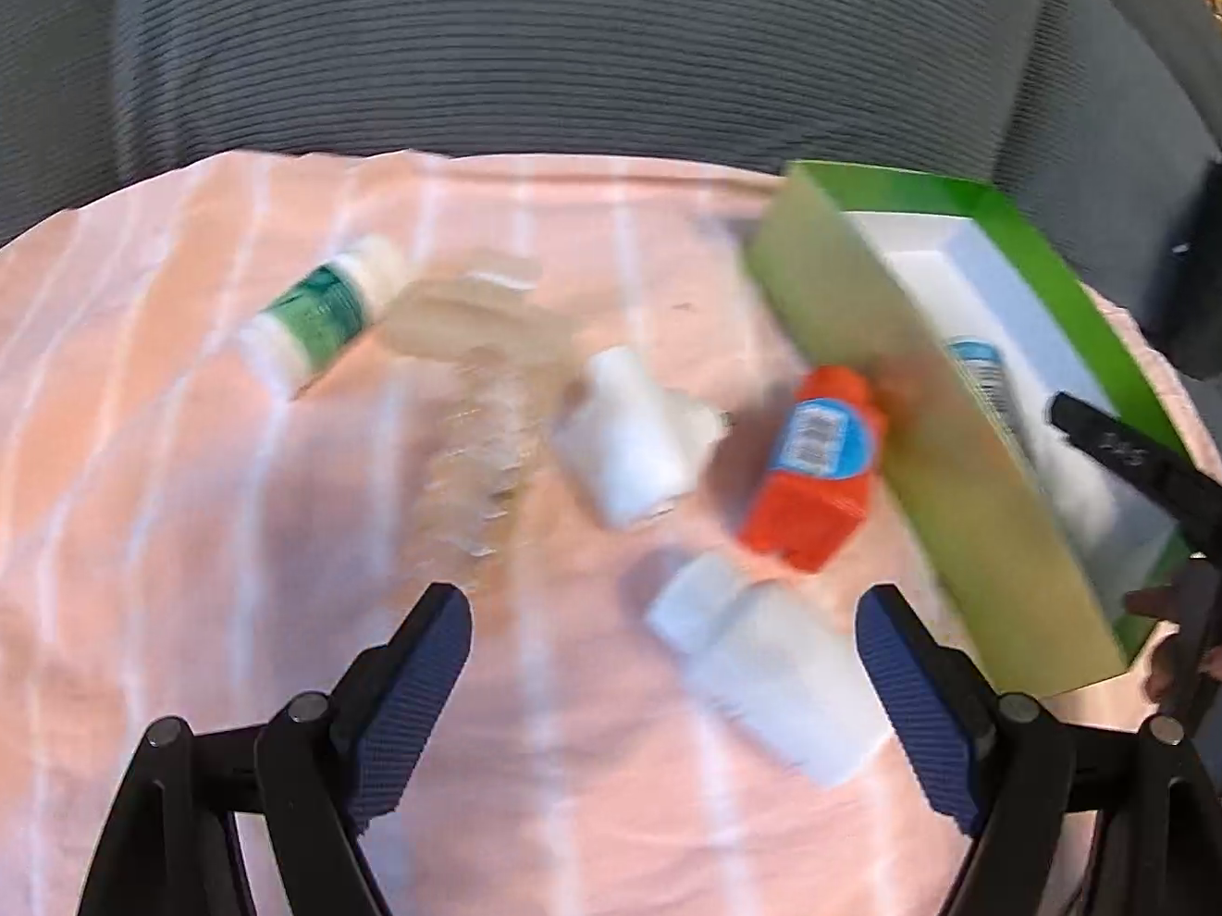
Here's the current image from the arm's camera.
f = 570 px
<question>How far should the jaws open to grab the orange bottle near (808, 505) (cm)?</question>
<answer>3.4 cm</answer>
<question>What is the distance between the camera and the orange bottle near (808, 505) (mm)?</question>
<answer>181 mm</answer>
